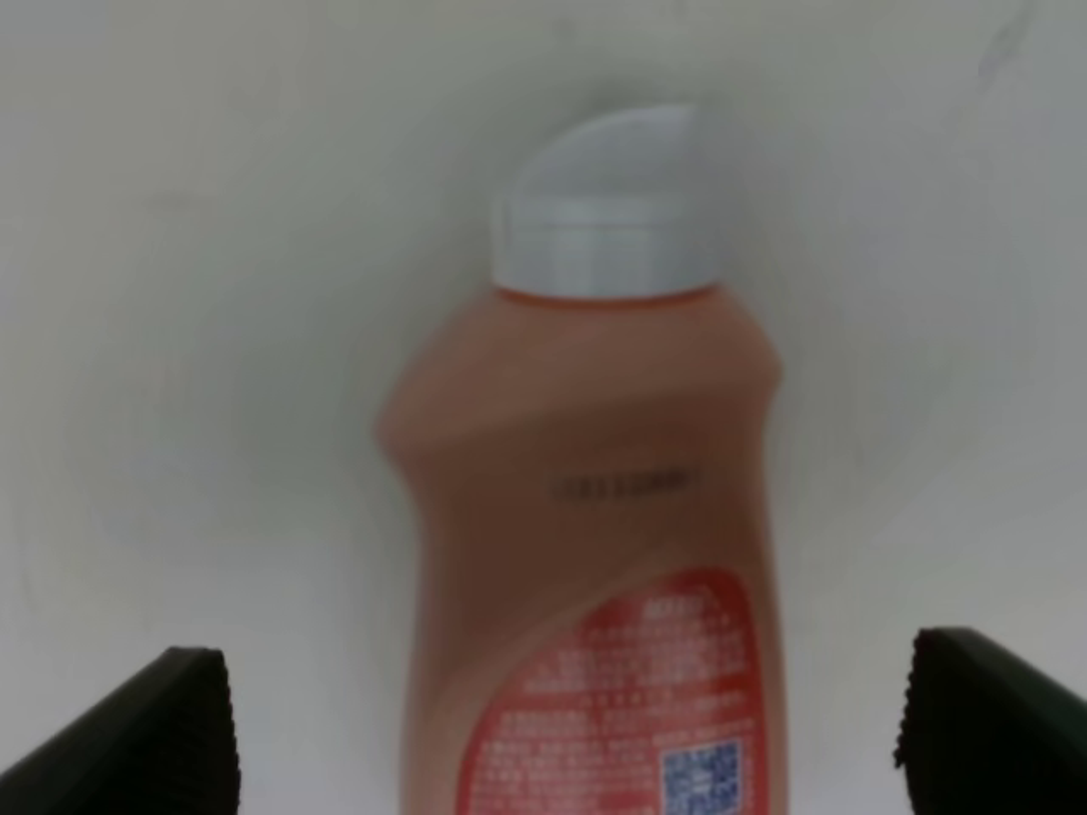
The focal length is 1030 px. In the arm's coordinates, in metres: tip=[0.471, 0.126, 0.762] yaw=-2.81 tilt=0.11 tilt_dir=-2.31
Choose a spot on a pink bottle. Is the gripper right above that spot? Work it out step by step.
Pink bottle: pixel (571, 433)
Where the gripper would land: (578, 654)
Error right in the picture ≈ 0.001 m
Error up in the picture ≈ 0.026 m
Picture right, in the arm's axes = (cos(yaw), sin(yaw)) = (cos(-2.81), sin(-2.81)) = (-0.946, -0.326)
Picture up, in the arm's axes = (-sin(yaw), cos(yaw)) = (0.326, -0.946)
Move = error right × picture right + error up × picture up = 0.001 × (-0.946, -0.326) + 0.026 × (0.326, -0.946) = (0.008, -0.025) m
New position = tip + move = (0.471, 0.126) + (0.008, -0.025) = (0.479, 0.101) m
Length of the move = √(0.008² + (-0.025)²) = 0.026 m
Lined up (within 0.02 m)? 0.026 ≥ 0.02, so no
